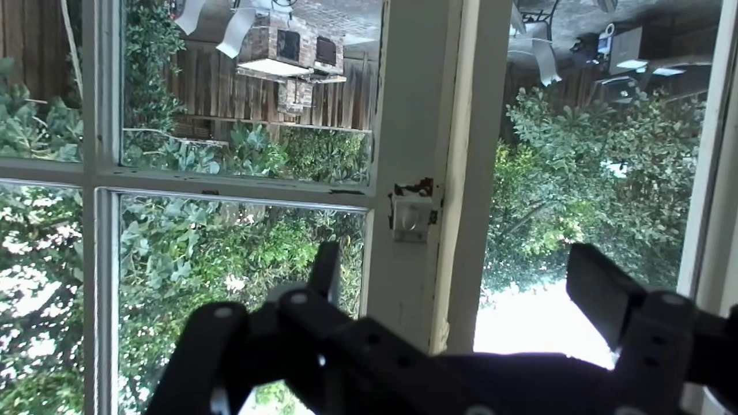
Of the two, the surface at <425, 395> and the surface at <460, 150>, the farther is the surface at <460, 150>.
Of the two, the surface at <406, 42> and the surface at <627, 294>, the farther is the surface at <406, 42>.
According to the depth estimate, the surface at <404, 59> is 0.334 metres from the camera.
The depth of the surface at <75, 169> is 0.360 metres.
